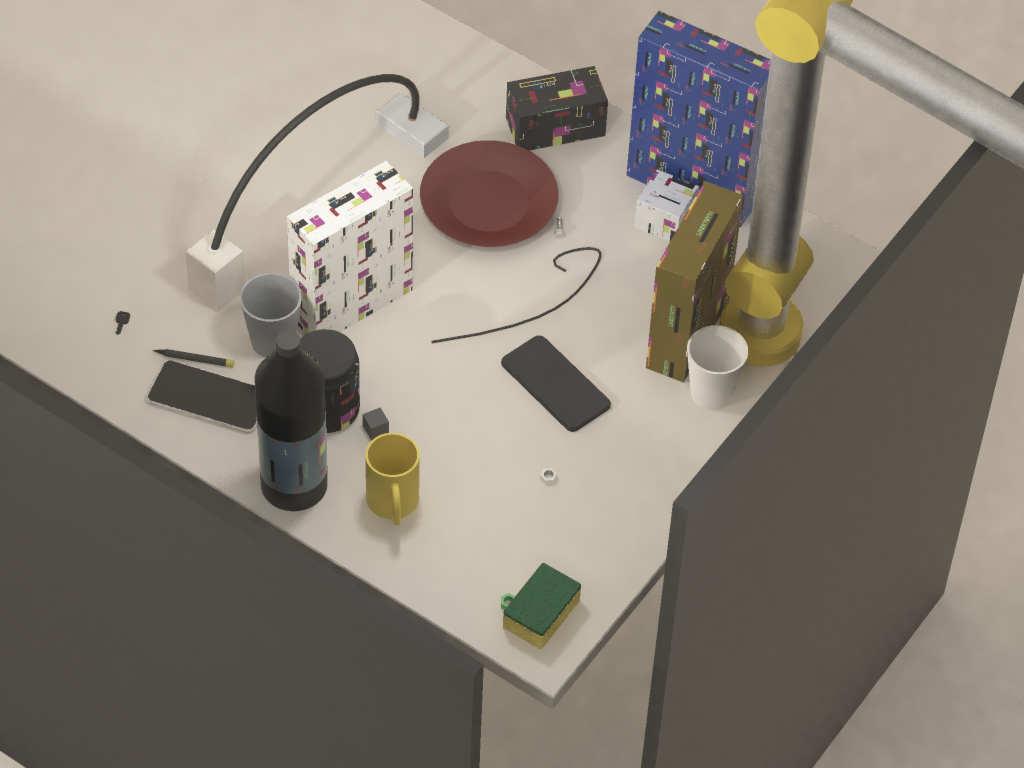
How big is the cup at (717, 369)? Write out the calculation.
True span ≈ 11.3 cm
Edges: (717, 325), (717, 409)
Span in pixels = 409 - 325 = 84 px
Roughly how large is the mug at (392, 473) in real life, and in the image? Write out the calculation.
True span ≈ 11.2 cm
Edges: (392, 433), (392, 519)
Span in pixels = 519 - 433 = 86 px
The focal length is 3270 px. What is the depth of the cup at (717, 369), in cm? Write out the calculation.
Depth = focal length * true span / span in pixels = 3270 * 11.3 / 84 = 439.9 cm
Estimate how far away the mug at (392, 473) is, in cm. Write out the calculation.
Depth = focal length * true span / span in pixels = 3270 * 11.2 / 86 = 425.9 cm
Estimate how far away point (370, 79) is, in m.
4.402
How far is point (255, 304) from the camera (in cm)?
439.6
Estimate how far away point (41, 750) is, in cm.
473.6
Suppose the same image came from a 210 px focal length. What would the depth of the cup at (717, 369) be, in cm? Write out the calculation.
Depth = focal length * true span / span in pixels = 210 * 11.3 / 84 = 28.2 cm
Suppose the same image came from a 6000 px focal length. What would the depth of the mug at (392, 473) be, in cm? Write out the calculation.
Depth = focal length * true span / span in pixels = 6000 * 11.2 / 86 = 781.4 cm
